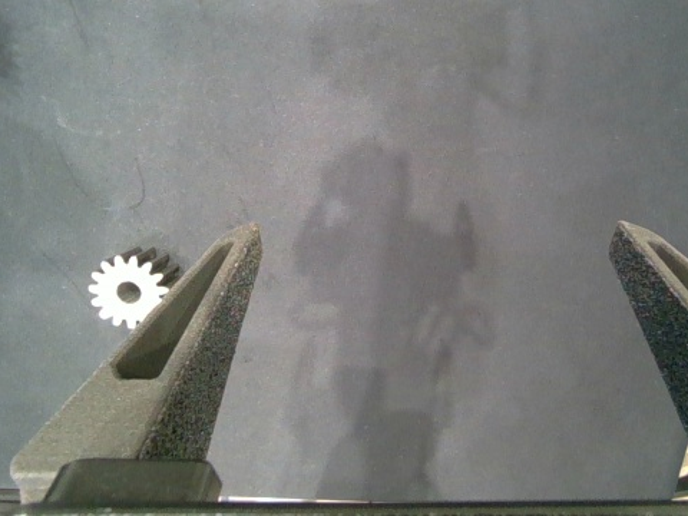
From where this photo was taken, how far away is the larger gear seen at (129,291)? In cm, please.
33.4 centimeters.
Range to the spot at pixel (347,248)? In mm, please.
341 millimeters.
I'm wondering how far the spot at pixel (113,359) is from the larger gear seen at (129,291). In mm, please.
271 millimeters.
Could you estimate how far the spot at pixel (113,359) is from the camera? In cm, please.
8.5 centimeters.
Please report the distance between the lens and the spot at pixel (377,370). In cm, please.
36.2 centimeters.
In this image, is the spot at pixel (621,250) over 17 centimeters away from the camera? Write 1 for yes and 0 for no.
0
